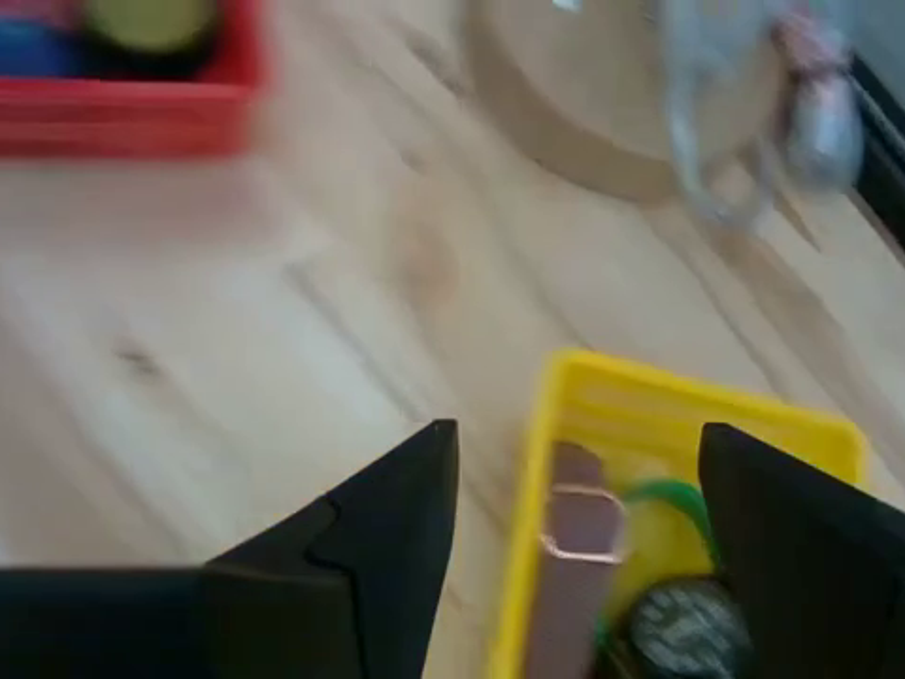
Would you say the yellow basket at [625, 408] is less than 20 centimetres from the gripper's fingertips?
=> Yes.
